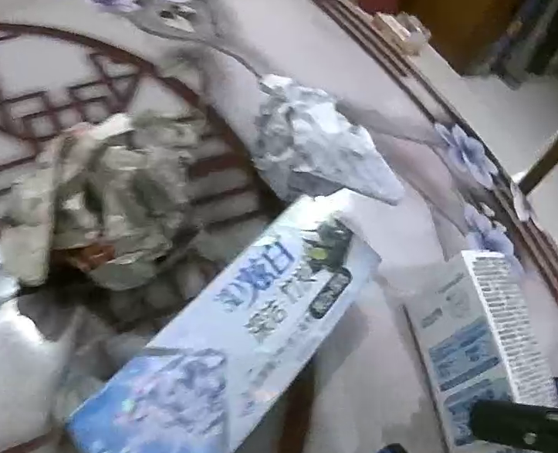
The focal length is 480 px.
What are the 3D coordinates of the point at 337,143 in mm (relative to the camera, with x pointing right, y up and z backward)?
(28, 39, -219)

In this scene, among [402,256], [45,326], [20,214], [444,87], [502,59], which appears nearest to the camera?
[20,214]

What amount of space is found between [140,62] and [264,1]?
0.164m

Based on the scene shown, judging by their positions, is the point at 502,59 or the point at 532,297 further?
the point at 502,59

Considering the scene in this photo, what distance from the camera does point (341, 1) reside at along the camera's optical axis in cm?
45.8

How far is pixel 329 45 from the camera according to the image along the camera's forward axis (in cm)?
38.8

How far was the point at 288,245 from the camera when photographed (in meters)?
0.197

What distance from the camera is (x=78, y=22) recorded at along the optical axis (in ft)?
0.995

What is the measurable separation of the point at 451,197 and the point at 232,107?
162mm

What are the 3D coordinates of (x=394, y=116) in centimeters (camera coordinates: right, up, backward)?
(9.1, 8.7, -35.7)

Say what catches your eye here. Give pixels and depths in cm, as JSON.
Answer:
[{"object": "crumpled white-and-grey paper ball", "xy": [316, 149], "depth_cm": 21.9}, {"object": "crumpled brown paper wad", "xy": [99, 203], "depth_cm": 17.0}]

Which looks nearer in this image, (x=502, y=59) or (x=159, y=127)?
(x=159, y=127)

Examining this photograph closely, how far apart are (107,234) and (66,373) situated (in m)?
0.060

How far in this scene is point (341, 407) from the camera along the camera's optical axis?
0.206 metres

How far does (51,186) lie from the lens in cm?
15.9

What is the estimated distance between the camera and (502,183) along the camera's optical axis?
1.209 ft

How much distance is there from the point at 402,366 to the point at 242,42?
0.253 metres

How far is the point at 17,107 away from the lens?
0.240 m
